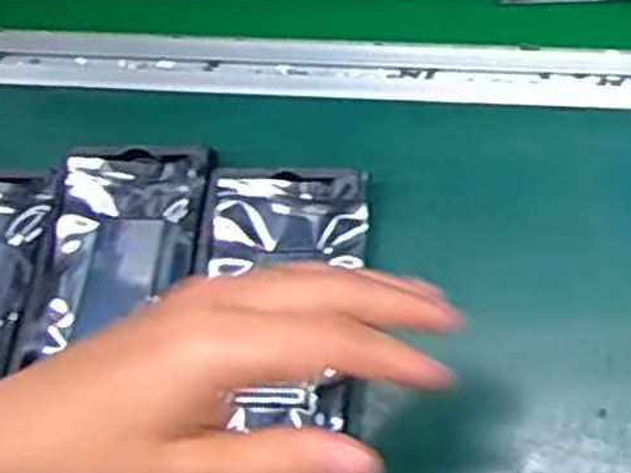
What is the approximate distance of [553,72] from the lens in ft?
1.82

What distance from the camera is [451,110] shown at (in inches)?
22.56

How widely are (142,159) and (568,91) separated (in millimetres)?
263

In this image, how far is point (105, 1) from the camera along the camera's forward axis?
67.3 cm

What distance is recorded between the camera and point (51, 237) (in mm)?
590

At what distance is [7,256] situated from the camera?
596 millimetres

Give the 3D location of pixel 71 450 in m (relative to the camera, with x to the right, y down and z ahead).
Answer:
(-0.069, 0.063, 0.309)

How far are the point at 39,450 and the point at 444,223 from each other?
0.28m

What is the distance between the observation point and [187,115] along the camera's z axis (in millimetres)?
628

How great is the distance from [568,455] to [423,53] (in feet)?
0.88

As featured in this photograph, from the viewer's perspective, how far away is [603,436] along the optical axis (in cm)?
47.1

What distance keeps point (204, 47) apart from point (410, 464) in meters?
0.30

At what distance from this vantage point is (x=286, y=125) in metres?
0.61

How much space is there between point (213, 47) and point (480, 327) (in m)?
0.26

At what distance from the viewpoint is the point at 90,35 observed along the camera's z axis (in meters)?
0.65

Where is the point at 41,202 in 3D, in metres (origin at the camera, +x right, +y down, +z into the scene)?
(-0.153, -0.023, 0.594)

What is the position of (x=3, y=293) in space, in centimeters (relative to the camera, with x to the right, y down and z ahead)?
(-16.9, 3.0, 58.8)
